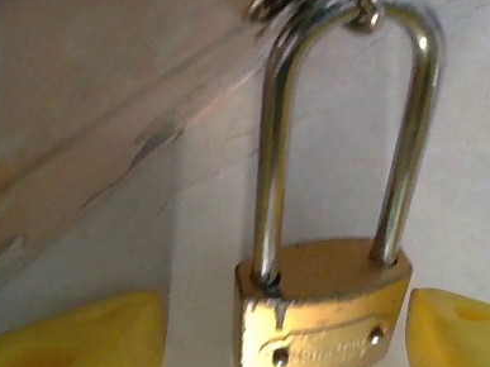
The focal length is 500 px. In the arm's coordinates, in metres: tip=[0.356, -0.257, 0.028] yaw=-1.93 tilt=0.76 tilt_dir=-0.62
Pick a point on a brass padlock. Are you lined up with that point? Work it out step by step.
Brass padlock: at (320, 317)
Going straight down, the gripper lands at: (285, 317)
Offset right in the image: about 0.002 m
Offset up in the image: about 0.002 m
Image right, in the arm's axes = (cos(yaw), sin(yaw)) = (cos(-1.93), sin(-1.93)) = (-0.352, -0.936)
Image up, in the arm's axes = (-sin(yaw), cos(yaw)) = (0.936, -0.352)
Move = offset right * image right + offset up * image up = 0.002 * (-0.352, -0.936) + 0.002 * (0.936, -0.352) = (0.001, -0.003) m
Target = tip + move = (0.356, -0.257) + (0.001, -0.003) = (0.357, -0.260) m
Distance to move = sqrt(0.001^2 + (-0.003)^2) = 0.003 m
Lined up (within 0.02 m)? 0.003 < 0.02, so yes
